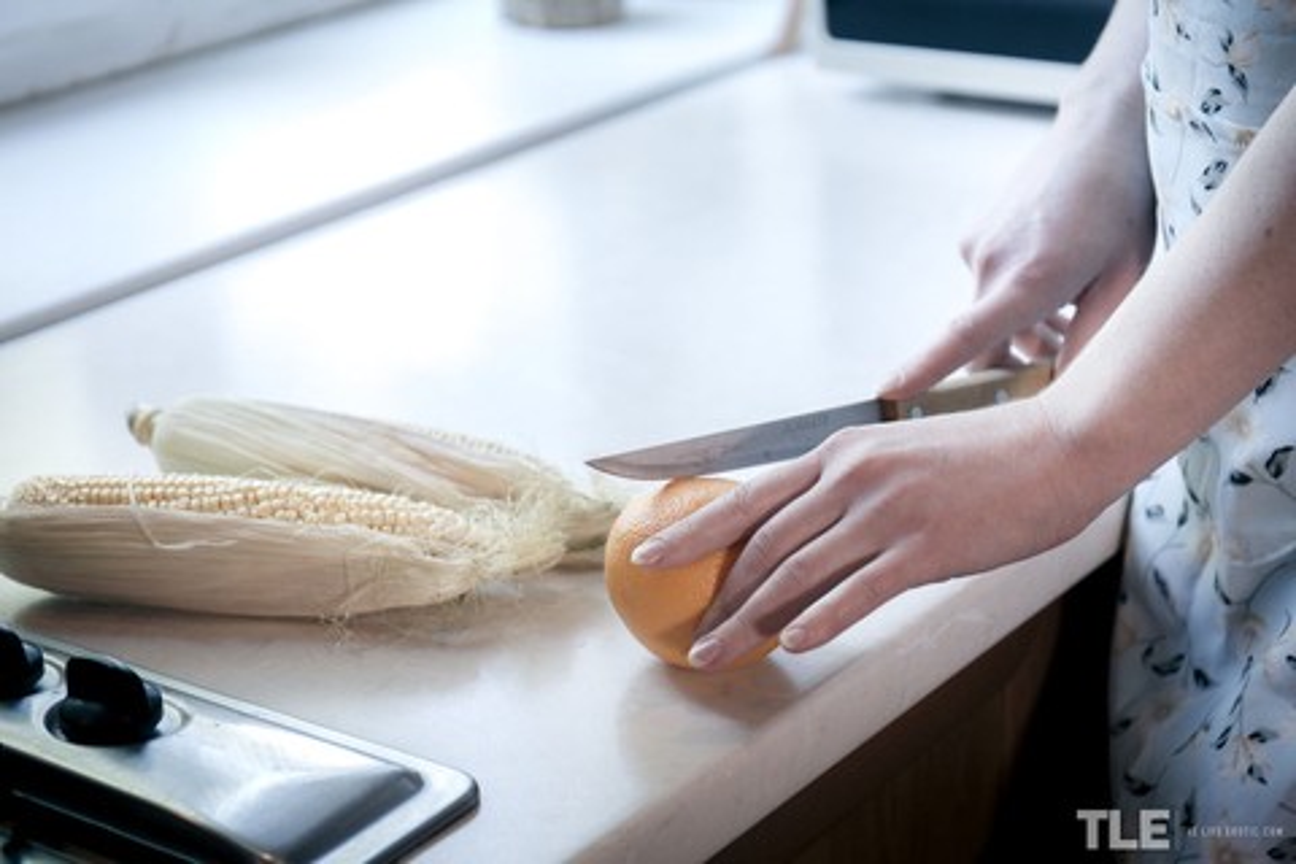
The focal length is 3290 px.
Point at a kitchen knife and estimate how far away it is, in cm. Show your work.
Pixel: (819, 425)
Opposite edges: (587, 463), (1051, 376)
Size in the image = sqrt((1051 - 587)^2 + (463 - 376)^2) = 472 px
True size: about 20.0 cm
Distance from the camera = focal length * true size / size in the image = 3290 * 20.0 / 472 = 139.4 cm
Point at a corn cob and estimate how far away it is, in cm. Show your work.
Pixel: (365, 457)
Opposite edges: (128, 419), (619, 506)
Size in the image = sqrt((619 - 128)^2 + (506 - 419)^2) = 499 px
True size: about 21.7 cm
Distance from the camera = focal length * true size / size in the image = 3290 * 21.7 / 499 = 143.1 cm
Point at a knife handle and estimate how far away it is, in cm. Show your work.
Pixel: (973, 392)
Opposite edges: (884, 411), (1051, 373)
Size in the image = sqrt((1051 - 884)^2 + (411 - 373)^2) = 171 px
True size: about 7.8 cm
Distance from the camera = focal length * true size / size in the image = 3290 * 7.8 / 171 = 150.1 cm
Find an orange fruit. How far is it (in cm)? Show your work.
Pixel: (668, 587)
Opposite edges: (665, 484), (673, 665)
Size in the image = sqrt((673 - 665)^2 + (665 - 484)^2) = 181 px
True size: about 7.2 cm
Distance from the camera = focal length * true size / size in the image = 3290 * 7.2 / 181 = 130.9 cm
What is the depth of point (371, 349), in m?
1.660
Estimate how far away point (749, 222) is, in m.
1.845
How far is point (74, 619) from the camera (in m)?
1.378
